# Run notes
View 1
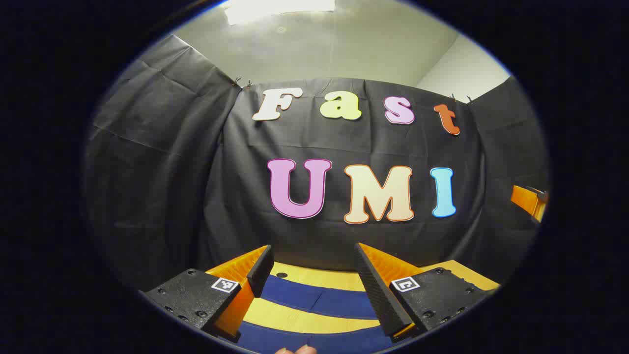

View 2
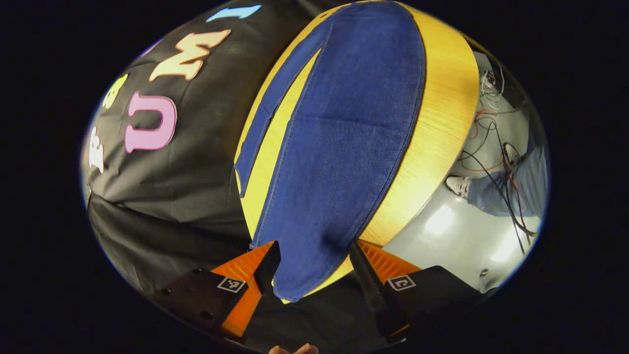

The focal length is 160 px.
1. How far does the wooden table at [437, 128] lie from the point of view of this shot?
around 8.9 centimeters
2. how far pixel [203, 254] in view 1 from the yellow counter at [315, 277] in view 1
around 68.3 centimeters
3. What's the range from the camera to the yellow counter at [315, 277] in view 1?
around 63.7 centimeters
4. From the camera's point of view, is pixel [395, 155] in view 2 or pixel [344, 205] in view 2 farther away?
pixel [344, 205] in view 2
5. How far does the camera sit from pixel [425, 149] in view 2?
around 10.0 centimeters
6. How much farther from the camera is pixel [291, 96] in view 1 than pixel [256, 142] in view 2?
42.7 centimeters
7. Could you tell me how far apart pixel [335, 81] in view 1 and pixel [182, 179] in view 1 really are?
around 111.7 centimeters
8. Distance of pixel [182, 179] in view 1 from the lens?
around 59.7 centimeters
